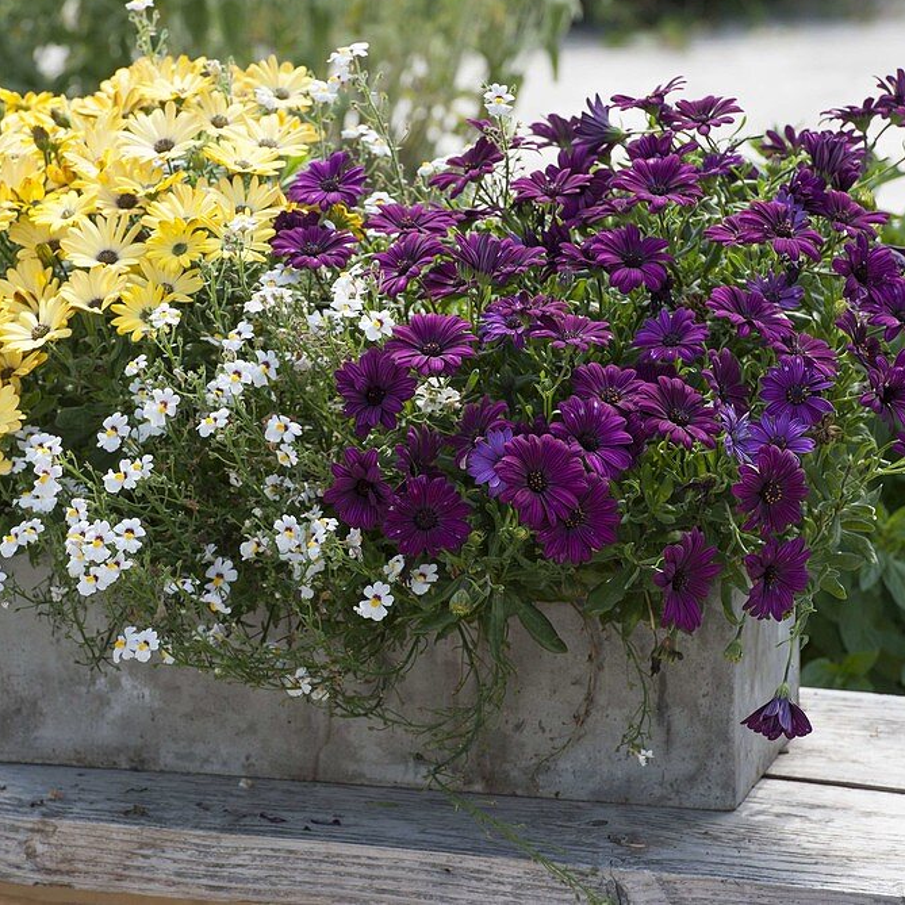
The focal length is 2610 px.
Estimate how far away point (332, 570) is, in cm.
160.0
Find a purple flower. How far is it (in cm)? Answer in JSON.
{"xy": [686, 579], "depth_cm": 152.9}
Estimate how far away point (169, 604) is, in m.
1.647
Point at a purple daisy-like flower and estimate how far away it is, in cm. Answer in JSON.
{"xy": [540, 478], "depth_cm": 150.9}
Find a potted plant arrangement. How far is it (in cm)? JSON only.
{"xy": [363, 418], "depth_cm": 156.2}
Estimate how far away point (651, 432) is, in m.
1.537
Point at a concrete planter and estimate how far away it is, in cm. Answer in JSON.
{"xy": [330, 748], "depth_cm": 171.1}
